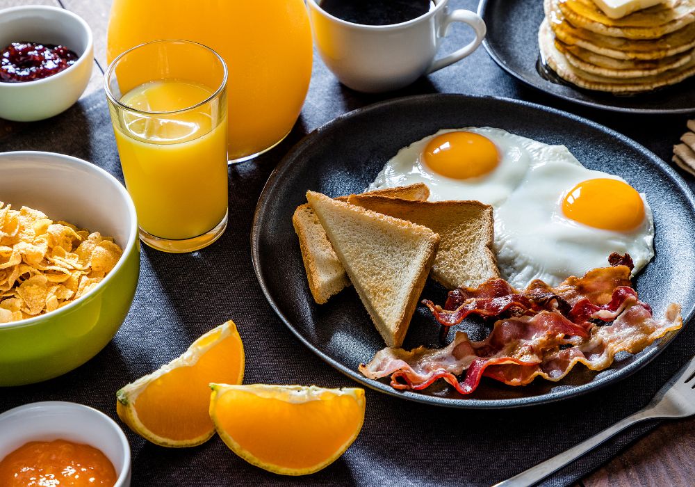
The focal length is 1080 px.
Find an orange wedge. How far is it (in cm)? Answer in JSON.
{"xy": [288, 424], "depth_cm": 48.3}
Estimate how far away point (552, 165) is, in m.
0.627
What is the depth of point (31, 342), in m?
0.489
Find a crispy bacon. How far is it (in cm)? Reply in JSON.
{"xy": [532, 333], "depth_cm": 53.0}
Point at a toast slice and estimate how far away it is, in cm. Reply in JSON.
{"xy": [379, 259], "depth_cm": 57.3}
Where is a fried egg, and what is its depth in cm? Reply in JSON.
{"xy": [530, 200], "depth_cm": 61.5}
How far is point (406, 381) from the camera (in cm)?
51.4
